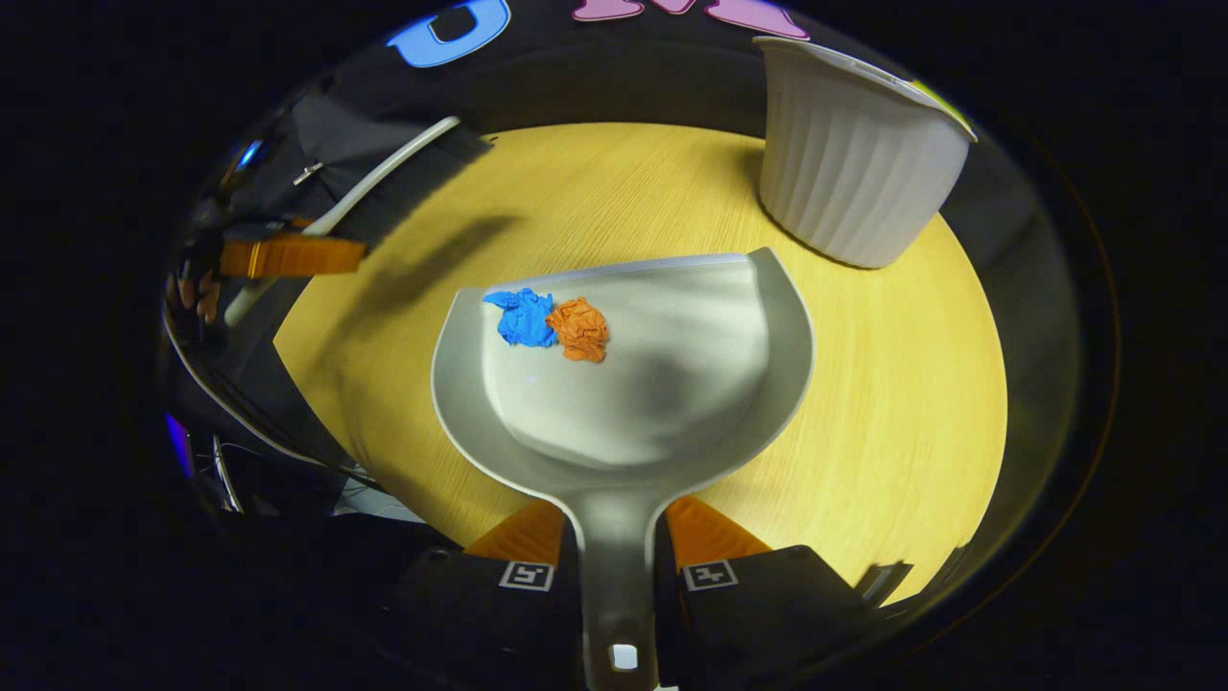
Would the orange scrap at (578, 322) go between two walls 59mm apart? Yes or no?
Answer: Yes.
